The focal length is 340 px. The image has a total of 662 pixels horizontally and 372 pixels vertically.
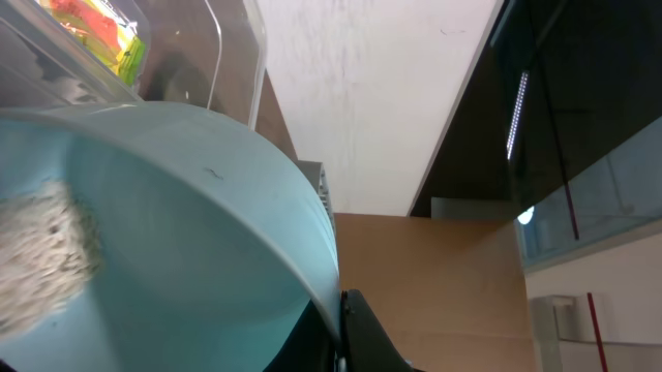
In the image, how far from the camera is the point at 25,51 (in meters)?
0.176

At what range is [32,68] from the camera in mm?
180

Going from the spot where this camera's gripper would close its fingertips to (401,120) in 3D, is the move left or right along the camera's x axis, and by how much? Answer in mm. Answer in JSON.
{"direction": "right", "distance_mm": 146}

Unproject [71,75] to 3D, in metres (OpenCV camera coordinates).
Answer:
(-0.159, -0.067, 0.201)

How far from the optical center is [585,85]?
4.201ft

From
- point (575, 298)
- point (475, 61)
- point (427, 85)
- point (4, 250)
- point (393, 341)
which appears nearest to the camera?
point (4, 250)

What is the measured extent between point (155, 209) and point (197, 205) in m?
0.016

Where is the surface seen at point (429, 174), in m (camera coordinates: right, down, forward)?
(0.269, -0.036, 0.942)

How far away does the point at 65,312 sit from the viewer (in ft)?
0.388

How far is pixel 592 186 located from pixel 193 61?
6.576 feet

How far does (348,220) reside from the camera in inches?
51.47

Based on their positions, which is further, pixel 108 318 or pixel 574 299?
pixel 574 299

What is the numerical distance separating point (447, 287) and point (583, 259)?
119.6 cm

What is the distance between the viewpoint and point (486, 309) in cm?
118.8

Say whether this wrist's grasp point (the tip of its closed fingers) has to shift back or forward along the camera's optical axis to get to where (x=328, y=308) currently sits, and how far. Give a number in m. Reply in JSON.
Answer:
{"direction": "back", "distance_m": 0.026}

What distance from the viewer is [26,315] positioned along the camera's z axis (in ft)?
0.355

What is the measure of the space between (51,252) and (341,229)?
1.196 m

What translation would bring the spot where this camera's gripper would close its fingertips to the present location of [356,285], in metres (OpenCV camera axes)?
(0.083, 0.326, 1.127)

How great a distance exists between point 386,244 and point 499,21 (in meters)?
0.914

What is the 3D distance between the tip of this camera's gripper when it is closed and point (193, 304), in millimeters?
76

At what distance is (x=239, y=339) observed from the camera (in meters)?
0.137

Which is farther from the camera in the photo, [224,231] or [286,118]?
[286,118]

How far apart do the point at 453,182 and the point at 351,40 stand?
1.140 metres

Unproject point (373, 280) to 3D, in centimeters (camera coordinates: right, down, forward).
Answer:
(14.6, 34.2, 122.7)

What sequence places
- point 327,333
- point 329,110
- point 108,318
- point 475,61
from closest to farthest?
1. point 327,333
2. point 108,318
3. point 475,61
4. point 329,110

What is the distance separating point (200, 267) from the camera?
13.7 centimetres

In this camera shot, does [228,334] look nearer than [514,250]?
Yes
